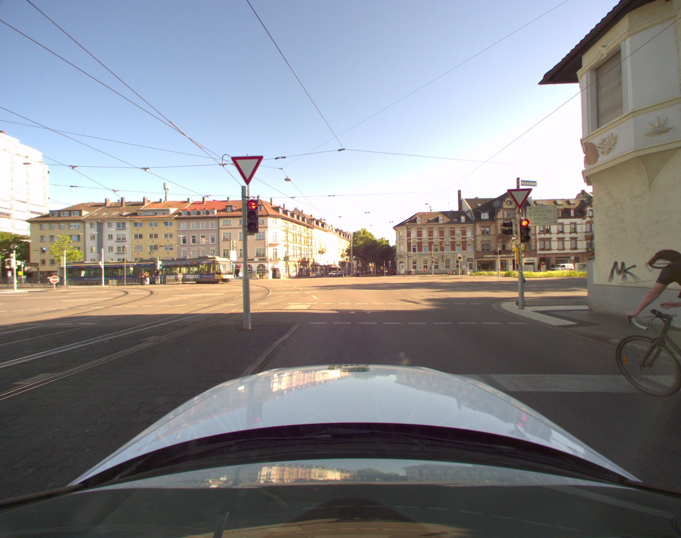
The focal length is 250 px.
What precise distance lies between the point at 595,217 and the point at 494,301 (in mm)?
4748

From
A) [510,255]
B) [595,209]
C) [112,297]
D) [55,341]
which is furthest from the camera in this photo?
[510,255]

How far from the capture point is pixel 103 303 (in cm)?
1239

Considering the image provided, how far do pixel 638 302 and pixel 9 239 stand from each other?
110 m

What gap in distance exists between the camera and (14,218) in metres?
75.0

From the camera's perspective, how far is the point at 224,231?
58255mm

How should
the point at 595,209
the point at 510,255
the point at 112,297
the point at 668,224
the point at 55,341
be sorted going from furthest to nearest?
the point at 510,255 → the point at 112,297 → the point at 595,209 → the point at 668,224 → the point at 55,341

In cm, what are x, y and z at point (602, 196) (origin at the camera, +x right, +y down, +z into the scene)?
(732, -201, 726)

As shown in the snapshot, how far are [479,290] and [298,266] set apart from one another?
5626 cm

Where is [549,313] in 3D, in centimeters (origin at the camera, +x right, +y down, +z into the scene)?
(629, 139, 784)

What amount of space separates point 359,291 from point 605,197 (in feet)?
37.4

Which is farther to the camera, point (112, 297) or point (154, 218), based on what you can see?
point (154, 218)

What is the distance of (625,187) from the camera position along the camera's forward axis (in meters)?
6.60

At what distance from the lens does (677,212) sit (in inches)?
222

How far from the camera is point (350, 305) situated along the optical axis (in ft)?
33.4

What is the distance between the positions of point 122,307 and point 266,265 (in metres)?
47.8

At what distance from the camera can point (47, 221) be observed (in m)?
58.3

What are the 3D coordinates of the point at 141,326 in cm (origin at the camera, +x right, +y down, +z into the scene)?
(-540, 154, 676)

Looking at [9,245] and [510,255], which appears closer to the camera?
[510,255]

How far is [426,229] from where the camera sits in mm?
57605

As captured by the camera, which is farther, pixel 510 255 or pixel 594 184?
pixel 510 255

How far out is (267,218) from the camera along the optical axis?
58074mm

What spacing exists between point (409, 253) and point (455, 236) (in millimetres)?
10941
